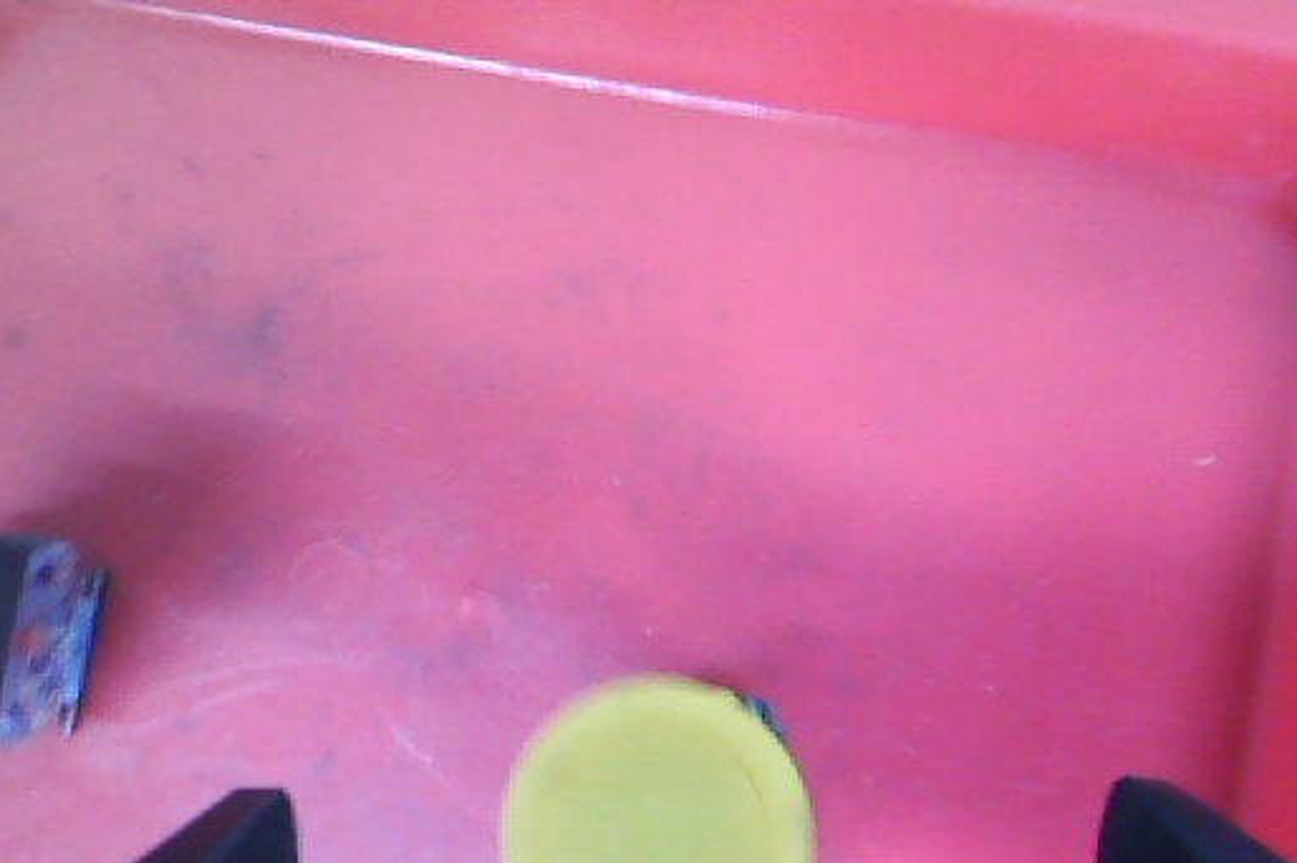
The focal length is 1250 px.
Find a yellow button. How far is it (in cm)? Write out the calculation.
Location: (659, 821)
Edges: (500, 840), (811, 840)
Size in pixels = 811 - 500 = 311 px
Real size ≈ 3.8 cm
Distance = focal length · real size / size in pixels = 1250 · 3.8 / 311 = 15.3 cm
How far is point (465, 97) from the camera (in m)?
0.259
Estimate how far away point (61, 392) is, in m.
0.254
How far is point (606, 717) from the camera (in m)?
0.155
